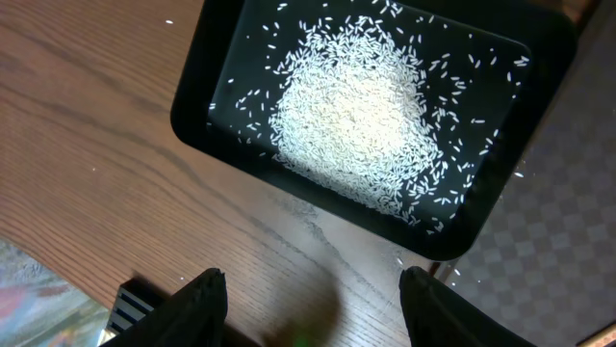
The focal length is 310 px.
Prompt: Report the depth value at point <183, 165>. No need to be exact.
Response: Maybe 33 cm.

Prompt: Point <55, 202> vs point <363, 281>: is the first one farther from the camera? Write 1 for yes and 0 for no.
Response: 1

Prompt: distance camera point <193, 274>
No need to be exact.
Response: Close to 34 cm.

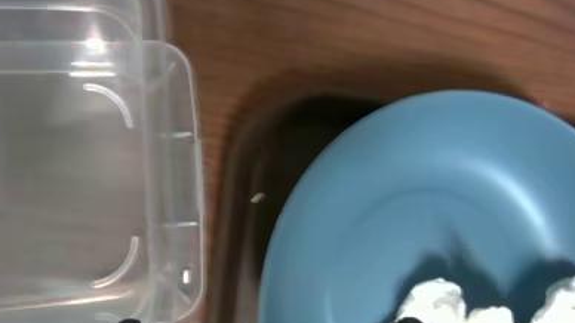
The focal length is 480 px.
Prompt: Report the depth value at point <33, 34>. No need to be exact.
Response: Maybe 24 cm.

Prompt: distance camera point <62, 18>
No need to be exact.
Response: Close to 24 cm.

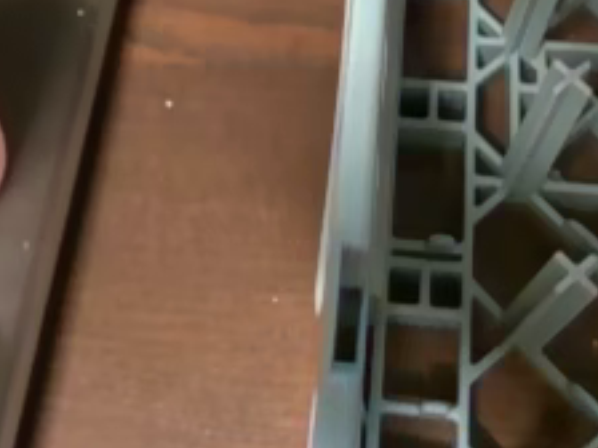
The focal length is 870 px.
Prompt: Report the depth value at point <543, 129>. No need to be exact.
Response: Maybe 25 cm.

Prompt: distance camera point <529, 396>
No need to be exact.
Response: Close to 29 cm.

